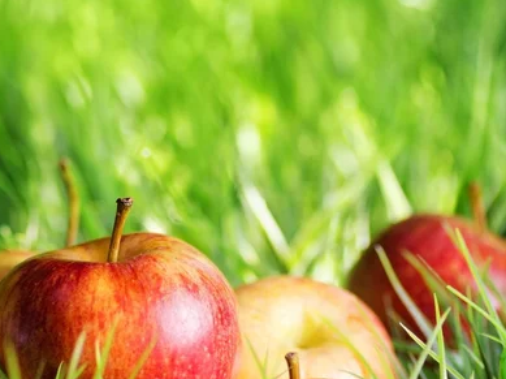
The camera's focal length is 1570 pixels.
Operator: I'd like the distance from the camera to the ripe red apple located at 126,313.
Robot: 44.6 centimeters.
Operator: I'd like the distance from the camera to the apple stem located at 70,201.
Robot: 56.0 centimeters.
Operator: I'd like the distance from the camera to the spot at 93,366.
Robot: 44.6 centimeters.
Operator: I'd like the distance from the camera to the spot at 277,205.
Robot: 68.1 centimeters.
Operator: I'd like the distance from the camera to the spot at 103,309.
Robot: 44.5 centimeters.
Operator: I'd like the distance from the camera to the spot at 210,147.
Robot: 71.7 centimeters.
